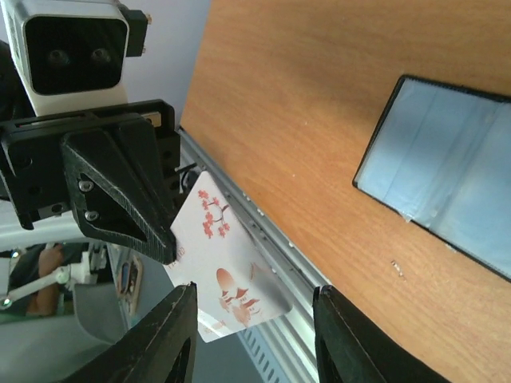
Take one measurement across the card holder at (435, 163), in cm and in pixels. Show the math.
Physical size ≈ 10.0 cm
Opposite edges: (430, 230), (491, 94)
Size in the image = sqrt((491 - 430)^2 + (230 - 94)^2) = 149 px
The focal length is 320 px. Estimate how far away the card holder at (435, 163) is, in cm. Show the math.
Depth = focal length * physical size / size in the image = 320 * 10.0 / 149 = 21.5 cm
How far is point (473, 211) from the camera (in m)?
0.205
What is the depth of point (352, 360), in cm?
6.3
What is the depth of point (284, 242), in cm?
38.8
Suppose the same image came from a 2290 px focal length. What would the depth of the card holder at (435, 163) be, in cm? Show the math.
Depth = focal length * physical size / size in the image = 2290 * 10.0 / 149 = 153.7 cm
